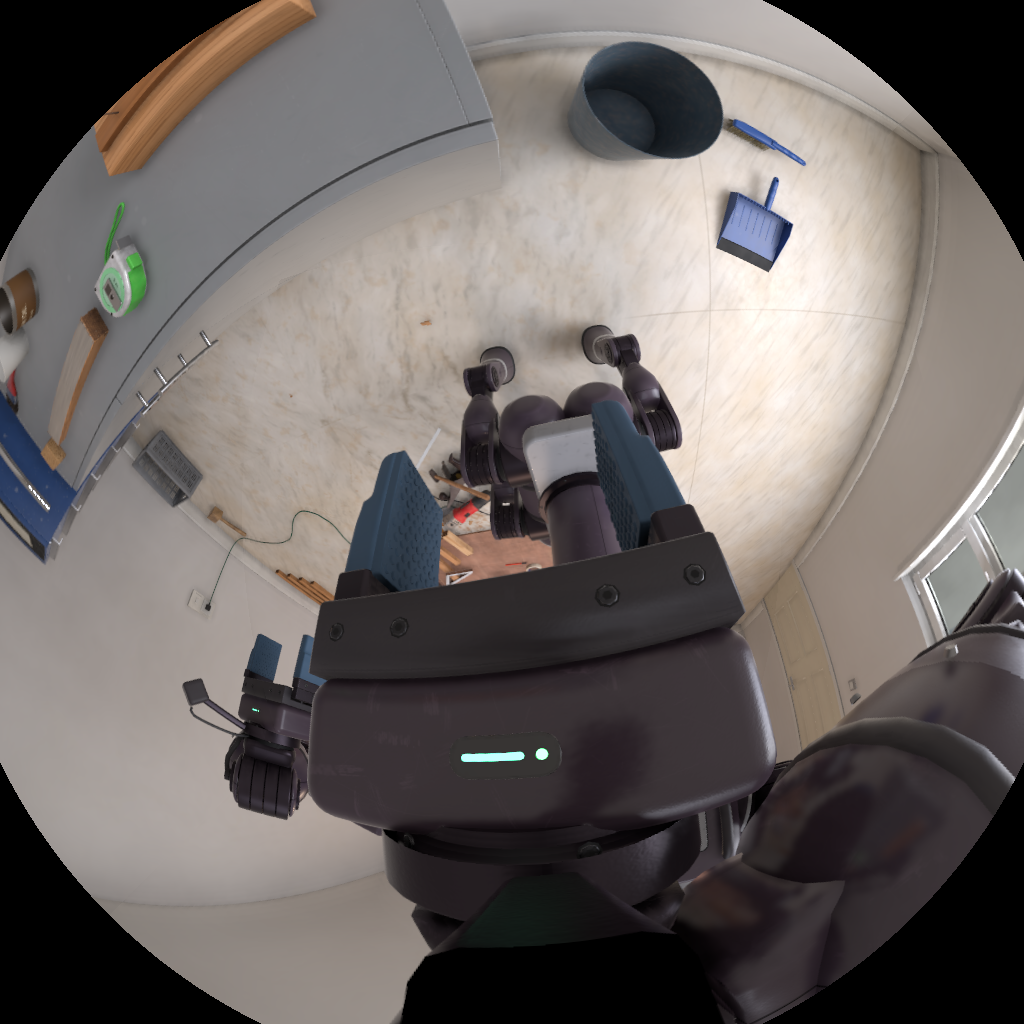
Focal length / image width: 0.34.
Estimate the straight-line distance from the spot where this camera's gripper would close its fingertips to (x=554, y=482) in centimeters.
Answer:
58.2

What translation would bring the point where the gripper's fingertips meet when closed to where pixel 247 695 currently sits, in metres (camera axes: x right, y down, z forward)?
(-0.301, 0.229, 0.141)

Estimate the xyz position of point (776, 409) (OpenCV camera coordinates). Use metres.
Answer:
(1.207, -0.468, 1.195)

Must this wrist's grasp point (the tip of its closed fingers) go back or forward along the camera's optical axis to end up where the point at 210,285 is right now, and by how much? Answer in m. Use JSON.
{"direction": "forward", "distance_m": 0.059}

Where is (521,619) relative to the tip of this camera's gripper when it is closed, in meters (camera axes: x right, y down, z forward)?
(0.003, 0.039, -0.067)

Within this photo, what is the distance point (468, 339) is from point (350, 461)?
0.783 metres

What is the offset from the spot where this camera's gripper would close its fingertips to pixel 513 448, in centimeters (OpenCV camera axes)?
(0.5, -11.3, 57.2)

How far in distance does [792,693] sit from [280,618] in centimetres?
466.9

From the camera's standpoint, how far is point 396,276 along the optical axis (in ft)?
2.749

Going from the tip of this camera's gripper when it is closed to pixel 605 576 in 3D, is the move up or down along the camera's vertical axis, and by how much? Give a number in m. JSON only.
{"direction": "down", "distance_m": 0.031}

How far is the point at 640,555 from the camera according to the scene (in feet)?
0.212

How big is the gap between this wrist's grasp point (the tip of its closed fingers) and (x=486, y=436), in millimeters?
689

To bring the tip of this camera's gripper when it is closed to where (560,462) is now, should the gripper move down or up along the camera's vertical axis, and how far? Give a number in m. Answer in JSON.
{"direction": "up", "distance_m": 0.079}

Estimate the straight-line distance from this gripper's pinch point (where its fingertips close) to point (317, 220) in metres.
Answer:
0.306

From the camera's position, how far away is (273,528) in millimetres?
1800

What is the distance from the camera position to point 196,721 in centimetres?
118.6

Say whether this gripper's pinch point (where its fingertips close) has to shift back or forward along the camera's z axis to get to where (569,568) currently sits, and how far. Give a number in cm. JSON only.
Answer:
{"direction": "back", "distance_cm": 6.3}

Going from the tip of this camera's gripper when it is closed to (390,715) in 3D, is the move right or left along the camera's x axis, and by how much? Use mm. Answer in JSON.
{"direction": "left", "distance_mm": 22}

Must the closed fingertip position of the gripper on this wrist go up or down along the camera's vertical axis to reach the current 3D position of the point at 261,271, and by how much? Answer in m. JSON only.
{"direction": "up", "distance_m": 0.282}

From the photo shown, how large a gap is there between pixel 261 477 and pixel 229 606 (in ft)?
3.603
